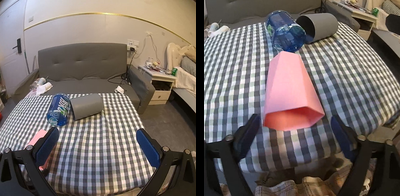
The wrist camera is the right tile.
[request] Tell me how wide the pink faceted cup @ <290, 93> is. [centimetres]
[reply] 5.9
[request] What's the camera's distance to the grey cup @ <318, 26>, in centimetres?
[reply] 21.3
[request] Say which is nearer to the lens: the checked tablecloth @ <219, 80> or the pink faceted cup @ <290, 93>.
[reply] pink faceted cup
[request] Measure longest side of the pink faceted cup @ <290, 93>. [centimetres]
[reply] 10.5
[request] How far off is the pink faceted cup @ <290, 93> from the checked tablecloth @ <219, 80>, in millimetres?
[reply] 164
